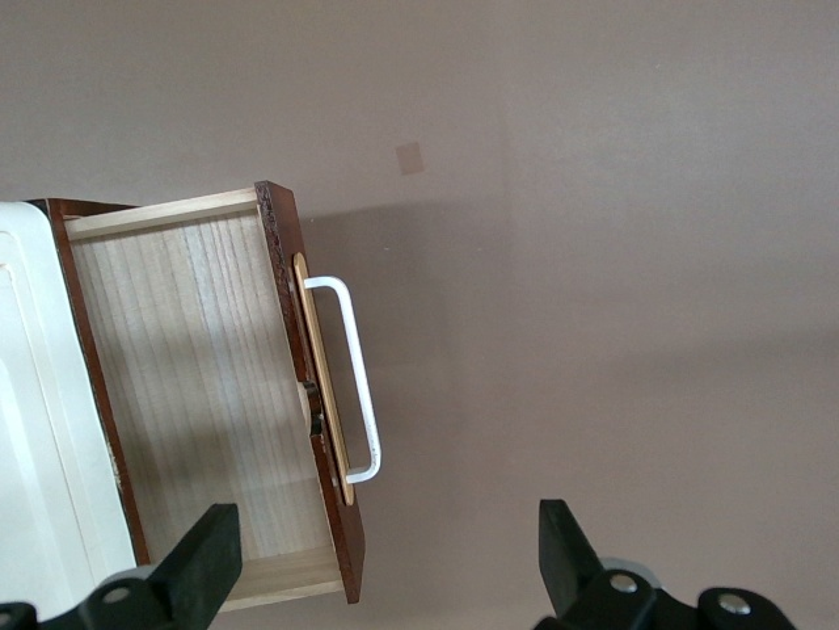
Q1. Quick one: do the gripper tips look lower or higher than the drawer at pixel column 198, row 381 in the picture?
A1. lower

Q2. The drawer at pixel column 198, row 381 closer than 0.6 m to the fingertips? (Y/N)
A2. Y

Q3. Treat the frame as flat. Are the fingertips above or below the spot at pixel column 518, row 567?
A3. above

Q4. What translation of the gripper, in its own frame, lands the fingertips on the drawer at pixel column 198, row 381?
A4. 0.163 m to the left, 0.033 m down, 0.234 m forward

